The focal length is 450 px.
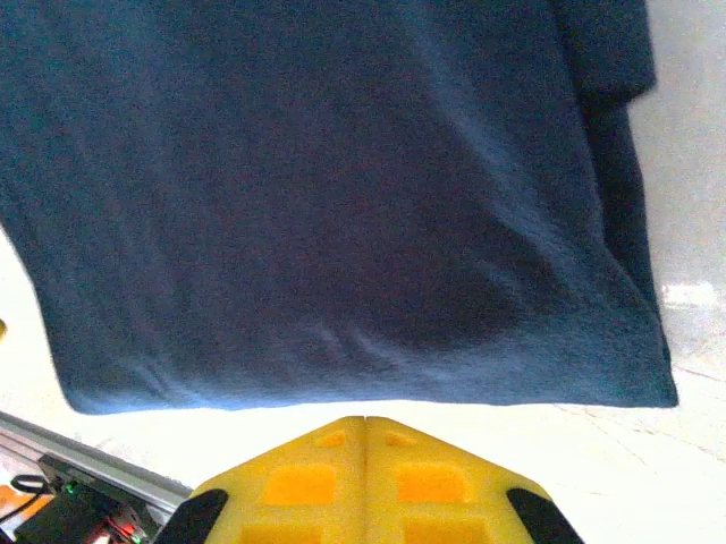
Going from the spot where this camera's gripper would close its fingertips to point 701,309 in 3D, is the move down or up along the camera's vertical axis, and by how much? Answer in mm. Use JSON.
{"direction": "up", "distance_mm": 26}

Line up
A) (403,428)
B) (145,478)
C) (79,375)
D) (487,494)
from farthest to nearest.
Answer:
(145,478), (79,375), (403,428), (487,494)

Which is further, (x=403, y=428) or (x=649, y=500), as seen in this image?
(x=649, y=500)

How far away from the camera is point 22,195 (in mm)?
204

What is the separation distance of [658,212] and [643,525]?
11.0 cm

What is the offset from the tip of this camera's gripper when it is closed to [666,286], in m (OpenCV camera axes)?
(0.077, -0.032, 0.020)

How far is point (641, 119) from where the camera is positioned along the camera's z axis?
0.100 metres

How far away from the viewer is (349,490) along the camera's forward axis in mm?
63

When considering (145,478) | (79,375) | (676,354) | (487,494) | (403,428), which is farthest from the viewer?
(145,478)

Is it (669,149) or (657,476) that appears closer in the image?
(669,149)

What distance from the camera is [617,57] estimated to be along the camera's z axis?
0.300 feet

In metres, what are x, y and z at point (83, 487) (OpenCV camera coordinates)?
(-0.274, 0.214, 0.440)

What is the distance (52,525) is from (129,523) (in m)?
0.073

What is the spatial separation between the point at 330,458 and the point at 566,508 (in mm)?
131

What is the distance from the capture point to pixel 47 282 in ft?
0.717

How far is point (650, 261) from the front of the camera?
11.0 cm

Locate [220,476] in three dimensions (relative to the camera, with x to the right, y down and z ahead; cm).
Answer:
(-2.0, 3.0, 6.6)

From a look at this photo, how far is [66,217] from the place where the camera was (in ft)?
0.636

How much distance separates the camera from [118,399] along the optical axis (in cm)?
20.8

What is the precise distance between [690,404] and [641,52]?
94mm

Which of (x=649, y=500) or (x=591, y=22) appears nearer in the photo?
(x=591, y=22)

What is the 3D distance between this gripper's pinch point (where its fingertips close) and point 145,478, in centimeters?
36.0

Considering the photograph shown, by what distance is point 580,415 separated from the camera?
14.1 centimetres

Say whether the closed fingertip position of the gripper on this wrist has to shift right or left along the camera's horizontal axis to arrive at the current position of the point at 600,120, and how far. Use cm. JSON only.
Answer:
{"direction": "right", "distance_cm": 5.3}

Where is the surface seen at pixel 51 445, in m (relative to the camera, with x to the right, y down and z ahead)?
(-0.325, 0.183, 0.468)

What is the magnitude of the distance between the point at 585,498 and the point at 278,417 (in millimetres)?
140

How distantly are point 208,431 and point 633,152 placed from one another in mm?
265
